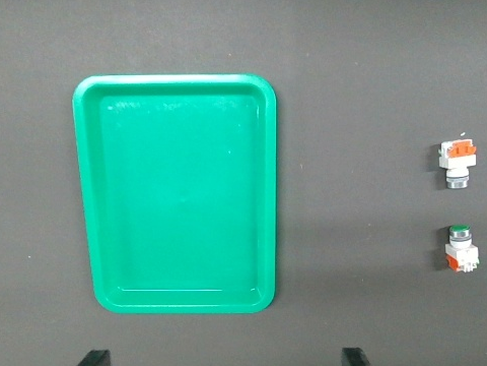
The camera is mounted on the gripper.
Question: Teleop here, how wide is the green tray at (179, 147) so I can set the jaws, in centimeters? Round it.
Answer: approximately 26 centimeters

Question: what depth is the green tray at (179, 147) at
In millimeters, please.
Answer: approximately 546 millimeters

